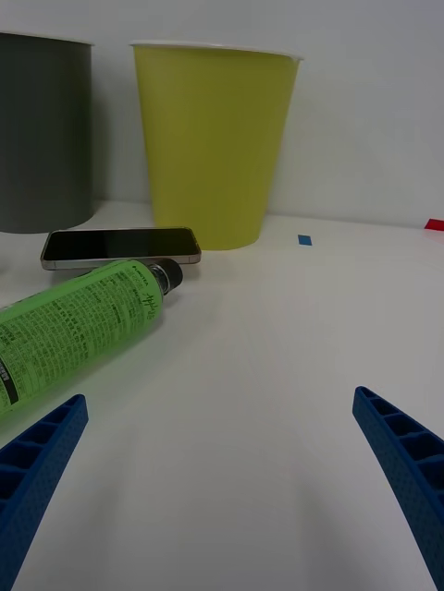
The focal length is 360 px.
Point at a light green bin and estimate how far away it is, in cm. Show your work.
Pixel: (214, 149)
Opposite edges: (144, 142), (278, 155)
Size in pixels = sqrt((278 - 144)^2 + (155 - 142)^2) = 135 px
Real size: about 17.0 cm
Depth = focal length * real size / size in pixels = 360 * 17.0 / 135 = 45.3 cm
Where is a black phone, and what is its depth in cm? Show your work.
Pixel: (119, 247)
Opposite edges: (42, 251), (197, 244)
Size in pixels = sqrt((197 - 42)^2 + (251 - 244)^2) = 155 px
Real size: about 16.1 cm
Depth = focal length * real size / size in pixels = 360 * 16.1 / 155 = 37.4 cm
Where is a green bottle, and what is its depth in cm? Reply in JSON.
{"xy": [79, 323], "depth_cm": 25.0}
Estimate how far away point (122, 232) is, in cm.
42.3
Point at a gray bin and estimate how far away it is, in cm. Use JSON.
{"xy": [42, 139], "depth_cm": 44.2}
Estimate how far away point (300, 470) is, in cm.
22.1
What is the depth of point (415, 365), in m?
0.315
